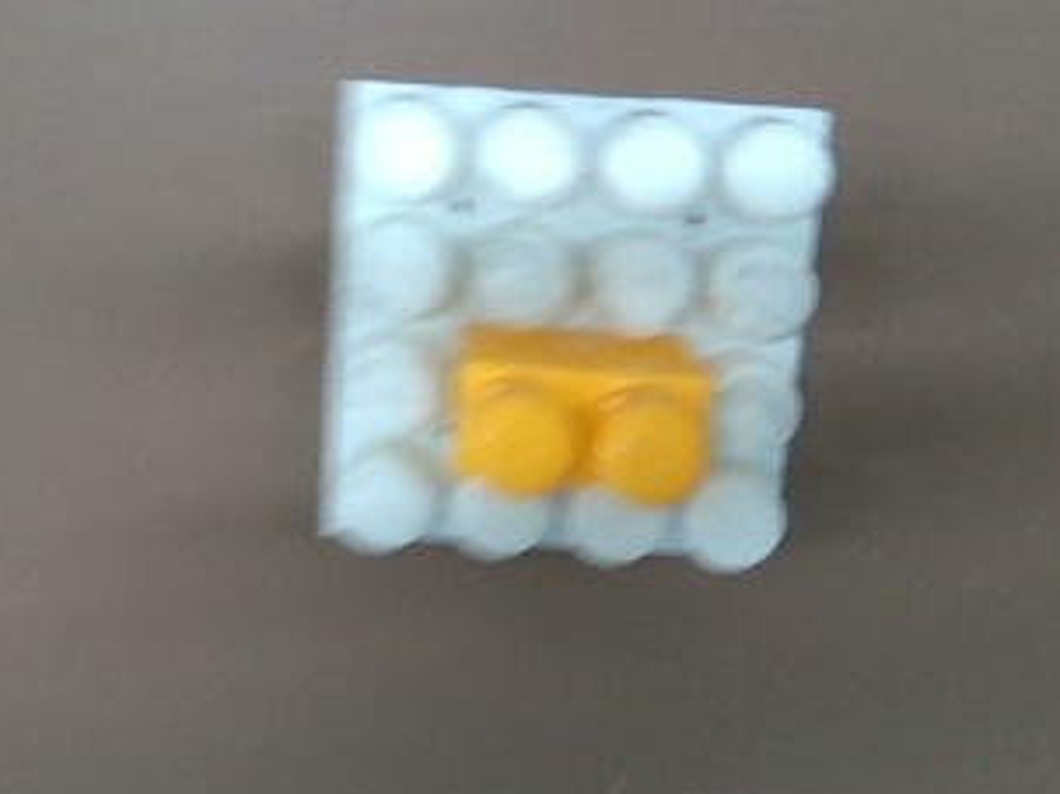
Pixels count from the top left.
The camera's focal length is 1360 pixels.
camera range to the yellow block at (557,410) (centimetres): 32.8
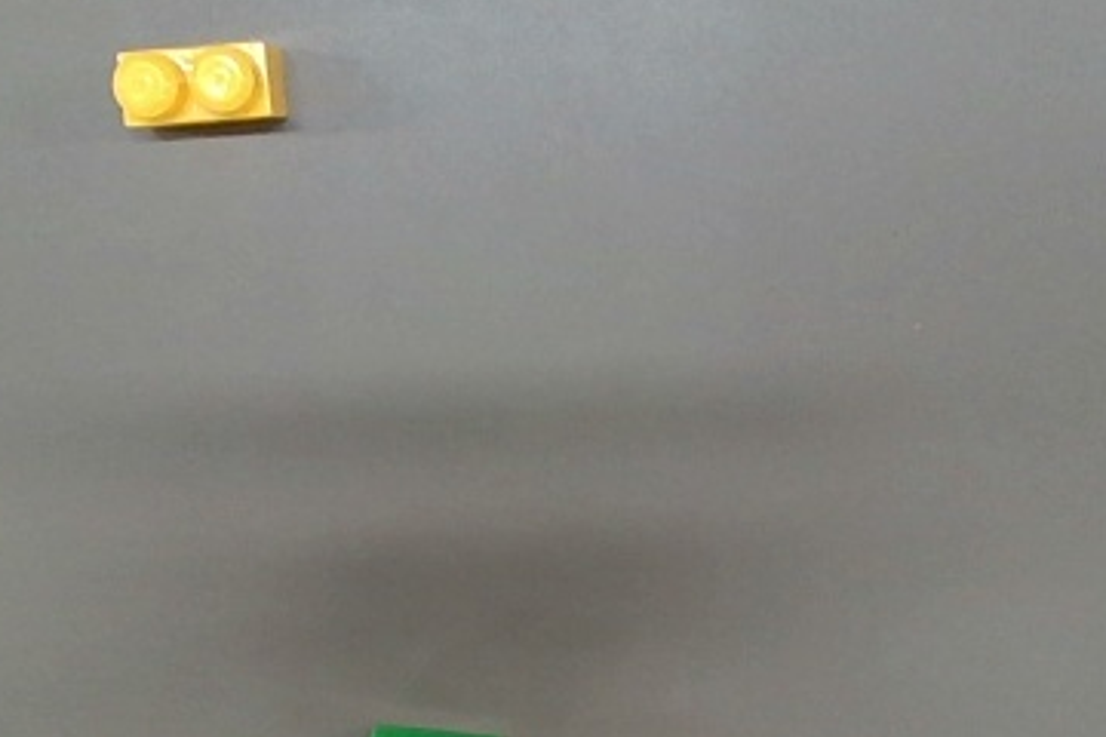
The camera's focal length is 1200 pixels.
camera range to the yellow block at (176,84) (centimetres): 50.0
